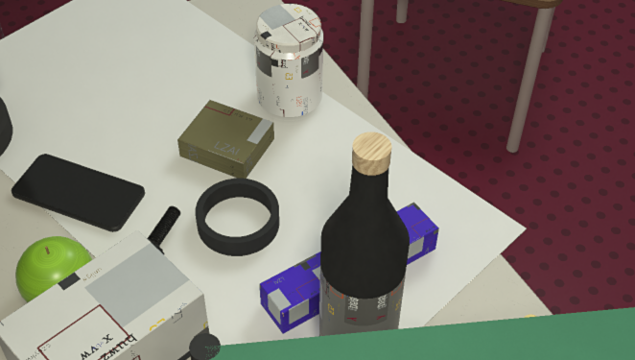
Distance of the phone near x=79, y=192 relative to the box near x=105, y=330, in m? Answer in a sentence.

Between the box near x=105, y=330 and the phone near x=79, y=192, the distance is 0.257 m.

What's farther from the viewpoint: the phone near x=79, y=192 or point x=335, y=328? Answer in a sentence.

For the phone near x=79, y=192 versus point x=335, y=328, the deeper object is the phone near x=79, y=192.

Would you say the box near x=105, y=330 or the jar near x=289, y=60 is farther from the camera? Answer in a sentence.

Of the box near x=105, y=330 and the jar near x=289, y=60, the more remote from the camera is the jar.

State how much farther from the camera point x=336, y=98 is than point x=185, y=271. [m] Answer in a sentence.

Depth-wise, point x=336, y=98 exceeds point x=185, y=271 by 0.180 m.

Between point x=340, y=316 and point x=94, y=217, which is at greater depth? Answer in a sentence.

In this photo, of point x=340, y=316 and point x=94, y=217, the more distant one is point x=94, y=217.

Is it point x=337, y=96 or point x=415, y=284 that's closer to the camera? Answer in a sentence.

Depth-wise, of point x=337, y=96 and point x=415, y=284, the nearer is point x=415, y=284.

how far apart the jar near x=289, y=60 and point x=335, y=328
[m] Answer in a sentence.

The straight-line distance between the jar near x=289, y=60 and point x=335, y=328 is 0.359 m.

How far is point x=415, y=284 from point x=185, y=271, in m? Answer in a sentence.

The distance of point x=415, y=284 from point x=185, y=271 is about 0.247 m.

